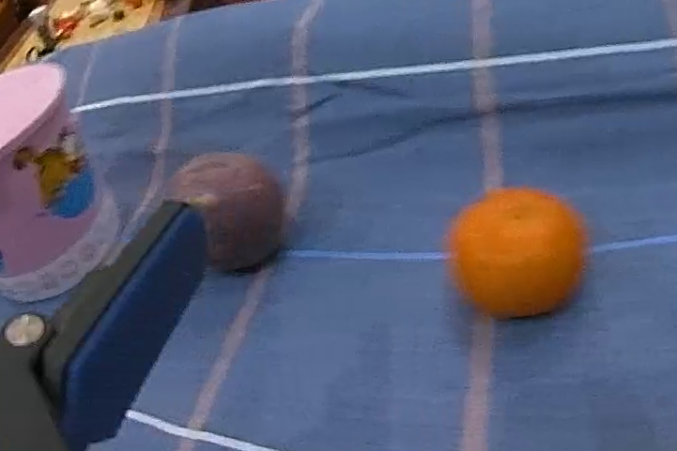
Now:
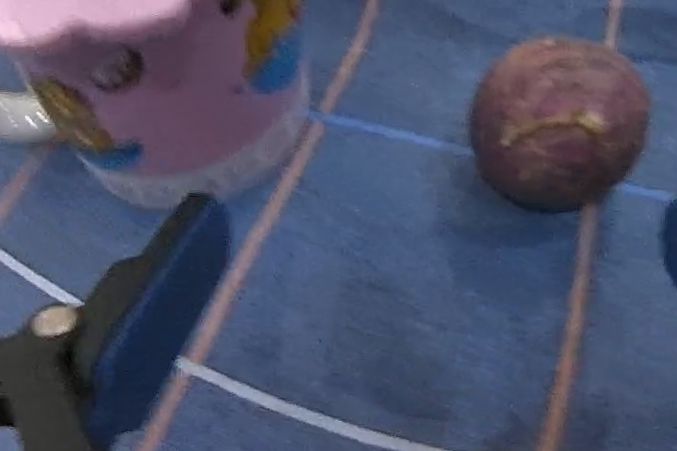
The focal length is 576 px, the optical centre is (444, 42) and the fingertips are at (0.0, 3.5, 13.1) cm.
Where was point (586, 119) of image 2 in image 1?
[202, 199]
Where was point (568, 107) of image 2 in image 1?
[191, 194]
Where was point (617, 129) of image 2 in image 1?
[226, 202]
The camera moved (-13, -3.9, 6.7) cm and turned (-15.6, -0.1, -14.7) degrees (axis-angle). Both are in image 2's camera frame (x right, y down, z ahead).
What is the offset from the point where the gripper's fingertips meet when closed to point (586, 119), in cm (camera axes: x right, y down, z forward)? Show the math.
Same point in image 1: (202, 199)
Lens distortion: too large to triangulate
Estimated depth ≈ 13.6 cm
Right of the camera = (x − centre x) × depth / focal length = (586 − 444) × 13.6 / 576 = 3.4 cm
Down from the camera = (y − centre y) × depth / focal length = (119 − 42) × 13.6 / 576 = 1.8 cm
From the fingertips = (right, down, depth) − fingertips = (3.4, 1.8, 13.6) − (0.0, 3.5, 13.1) = (3.4, -1.7, 0.5) cm
If I closed now, would that point be between the fingertips? maybe
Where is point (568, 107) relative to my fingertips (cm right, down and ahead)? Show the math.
Same point in image 1: (191, 194)
Lens distortion: too large to triangulate
Estimated depth ≈ 13.7 cm
Right of the camera = (x − centre x) × depth / focal length = (568 − 444) × 13.7 / 576 = 2.9 cm
Down from the camera = (y − centre y) × depth / focal length = (107 − 42) × 13.7 / 576 = 1.5 cm
From the fingertips = (right, down, depth) − fingertips = (2.9, 1.5, 13.7) − (0.0, 3.5, 13.1) = (2.9, -2.0, 0.6) cm
If I closed now, would that point be between the fingertips? maybe
